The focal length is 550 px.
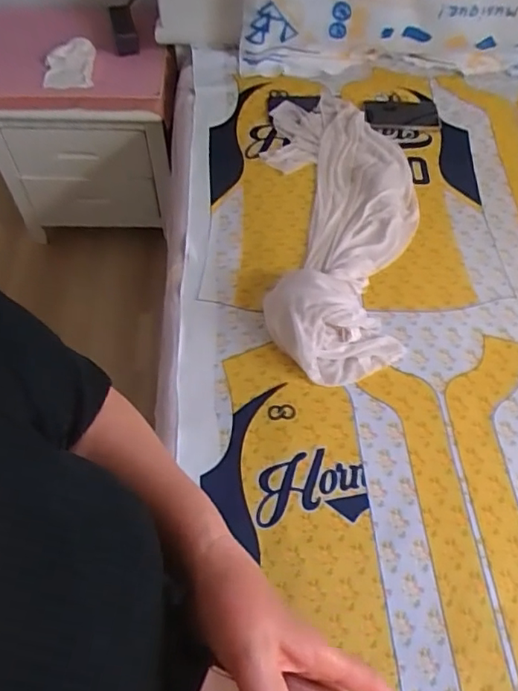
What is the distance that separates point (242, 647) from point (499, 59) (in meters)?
1.418

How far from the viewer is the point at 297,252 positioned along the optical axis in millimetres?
1023

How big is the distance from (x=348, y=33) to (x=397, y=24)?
106 mm

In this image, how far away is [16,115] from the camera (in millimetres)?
1376

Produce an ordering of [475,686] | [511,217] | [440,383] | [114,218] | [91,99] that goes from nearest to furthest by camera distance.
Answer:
[475,686] → [440,383] → [511,217] → [91,99] → [114,218]

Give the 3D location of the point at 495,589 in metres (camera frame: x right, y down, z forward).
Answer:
(0.314, 0.324, 0.729)

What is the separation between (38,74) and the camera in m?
1.446

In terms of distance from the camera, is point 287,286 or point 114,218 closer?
point 287,286

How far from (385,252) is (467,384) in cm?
28.2

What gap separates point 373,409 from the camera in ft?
2.841

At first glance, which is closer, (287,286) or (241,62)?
(287,286)

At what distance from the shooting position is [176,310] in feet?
3.273

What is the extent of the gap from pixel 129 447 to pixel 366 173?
895 mm

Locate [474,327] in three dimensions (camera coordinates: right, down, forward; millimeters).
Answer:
(375, -32, 953)

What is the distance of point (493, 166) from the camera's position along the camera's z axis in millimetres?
1127

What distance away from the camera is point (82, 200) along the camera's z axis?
1588 mm

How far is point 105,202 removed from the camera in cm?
158.5

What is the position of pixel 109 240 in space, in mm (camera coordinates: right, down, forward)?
(-468, -328, 1710)

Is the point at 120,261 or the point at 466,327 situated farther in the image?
the point at 120,261

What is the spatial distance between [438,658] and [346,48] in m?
1.212

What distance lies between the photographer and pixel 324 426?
84.4 cm

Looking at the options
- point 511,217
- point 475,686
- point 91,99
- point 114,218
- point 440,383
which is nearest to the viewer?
point 475,686

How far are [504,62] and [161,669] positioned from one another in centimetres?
142.5
